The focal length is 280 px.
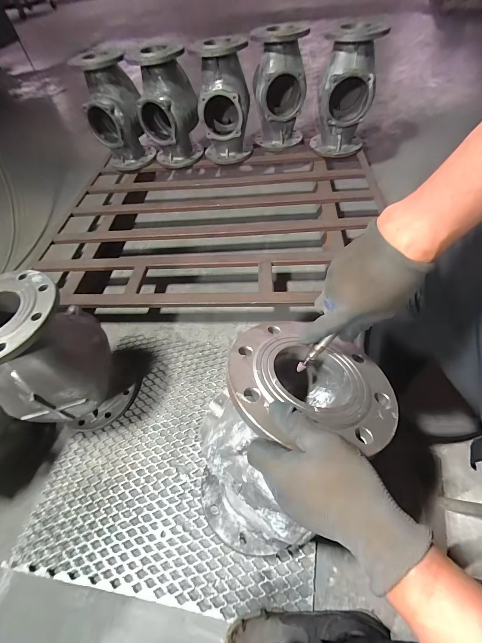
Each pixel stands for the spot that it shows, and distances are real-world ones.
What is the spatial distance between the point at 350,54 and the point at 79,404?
1352 mm

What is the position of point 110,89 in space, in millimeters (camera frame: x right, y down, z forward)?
(-492, -879, 1067)

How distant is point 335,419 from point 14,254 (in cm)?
141.9

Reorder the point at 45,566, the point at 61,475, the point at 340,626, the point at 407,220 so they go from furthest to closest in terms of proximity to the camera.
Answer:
the point at 61,475 → the point at 45,566 → the point at 340,626 → the point at 407,220

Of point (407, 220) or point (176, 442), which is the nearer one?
point (407, 220)

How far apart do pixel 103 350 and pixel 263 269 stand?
19.39 inches

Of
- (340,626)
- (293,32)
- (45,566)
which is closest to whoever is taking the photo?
(340,626)

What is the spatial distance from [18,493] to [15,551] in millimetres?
121

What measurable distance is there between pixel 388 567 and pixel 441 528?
477mm

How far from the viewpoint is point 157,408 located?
2.469 feet

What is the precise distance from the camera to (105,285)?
106.7 cm

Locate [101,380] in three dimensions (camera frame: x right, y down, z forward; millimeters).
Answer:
(-320, 136, 646)

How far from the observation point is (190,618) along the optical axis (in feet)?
1.68

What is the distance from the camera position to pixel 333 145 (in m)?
1.20

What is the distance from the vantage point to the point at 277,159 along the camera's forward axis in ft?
4.23

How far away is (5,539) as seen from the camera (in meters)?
0.62

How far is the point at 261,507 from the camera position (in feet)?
1.24

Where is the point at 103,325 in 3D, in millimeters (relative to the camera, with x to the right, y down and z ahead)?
(-445, 12, 912)

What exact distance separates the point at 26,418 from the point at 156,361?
32.5cm

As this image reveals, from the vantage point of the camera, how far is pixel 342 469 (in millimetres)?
237

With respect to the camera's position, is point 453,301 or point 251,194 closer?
point 453,301

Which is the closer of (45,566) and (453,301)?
(453,301)

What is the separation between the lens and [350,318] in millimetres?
310
